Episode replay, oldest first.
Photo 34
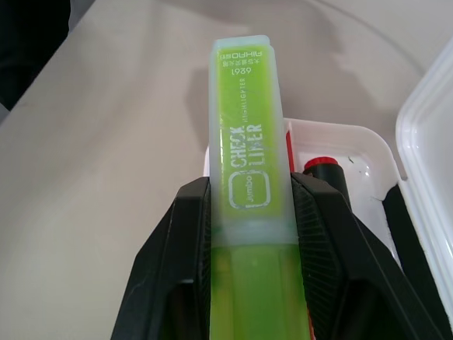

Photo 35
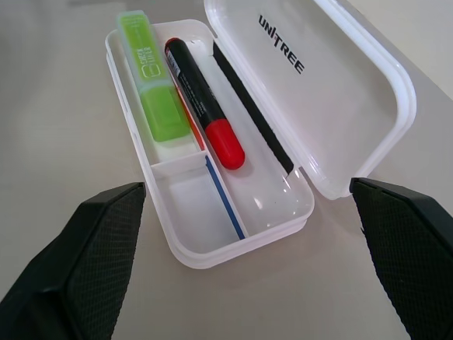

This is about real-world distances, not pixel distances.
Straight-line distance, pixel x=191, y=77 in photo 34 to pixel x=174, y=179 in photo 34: 7.4 cm.
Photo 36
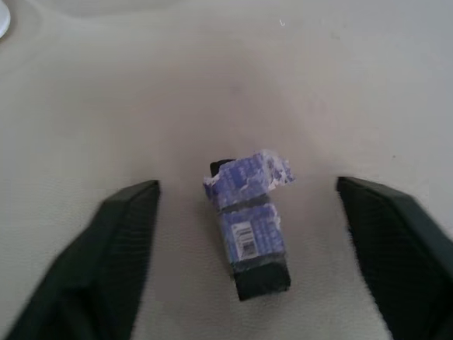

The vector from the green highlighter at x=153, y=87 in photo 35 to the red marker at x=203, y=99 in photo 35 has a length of 3.8 cm.
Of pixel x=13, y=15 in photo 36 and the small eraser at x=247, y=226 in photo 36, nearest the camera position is the small eraser at x=247, y=226 in photo 36.
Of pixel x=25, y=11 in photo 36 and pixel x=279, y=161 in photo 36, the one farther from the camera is pixel x=25, y=11 in photo 36.
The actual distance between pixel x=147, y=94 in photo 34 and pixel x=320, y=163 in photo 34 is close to 10.6 cm.
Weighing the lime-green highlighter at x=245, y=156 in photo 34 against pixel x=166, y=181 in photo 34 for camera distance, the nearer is the lime-green highlighter at x=245, y=156 in photo 34.
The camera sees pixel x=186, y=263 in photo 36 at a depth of 9.3 cm.
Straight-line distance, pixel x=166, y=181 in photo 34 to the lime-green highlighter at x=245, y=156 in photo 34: 6.8 cm.
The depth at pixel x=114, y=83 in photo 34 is 17.9 cm.
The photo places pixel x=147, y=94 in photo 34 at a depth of 17.9 cm.
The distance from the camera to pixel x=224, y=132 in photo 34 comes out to 10.0 cm.
